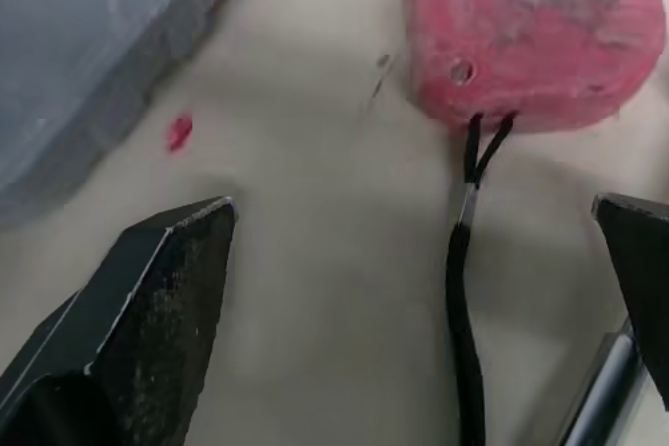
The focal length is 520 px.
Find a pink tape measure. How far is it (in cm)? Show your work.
Location: (530, 15)
Opposite edges: (406, 20), (664, 20)
Size in the image = 664 − 406 = 258 px
True size ≈ 6.1 cm
Distance = focal length × true size ÷ size in the image = 520 × 6.1 ÷ 258 = 12.3 cm
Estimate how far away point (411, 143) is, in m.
0.127
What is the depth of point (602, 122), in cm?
13.2
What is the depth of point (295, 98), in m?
0.131
